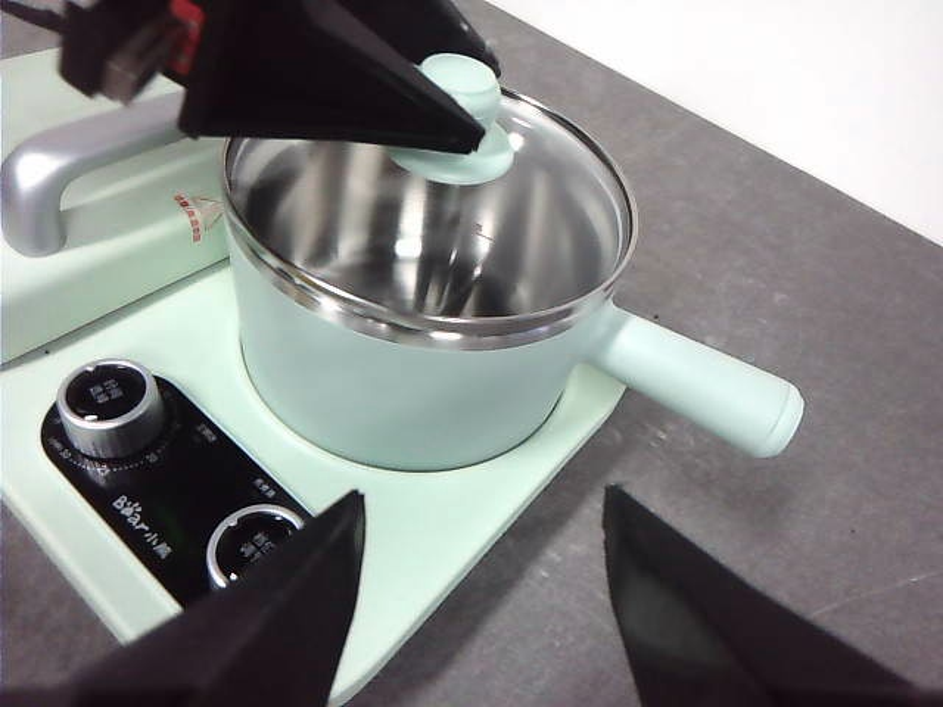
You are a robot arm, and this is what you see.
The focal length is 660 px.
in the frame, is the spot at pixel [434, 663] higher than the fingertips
No.
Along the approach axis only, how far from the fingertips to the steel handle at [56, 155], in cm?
15.4 cm.
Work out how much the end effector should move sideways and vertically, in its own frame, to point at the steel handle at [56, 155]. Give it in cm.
15.9 cm left; 5.1 cm up.
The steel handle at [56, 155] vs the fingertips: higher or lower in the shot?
Higher.
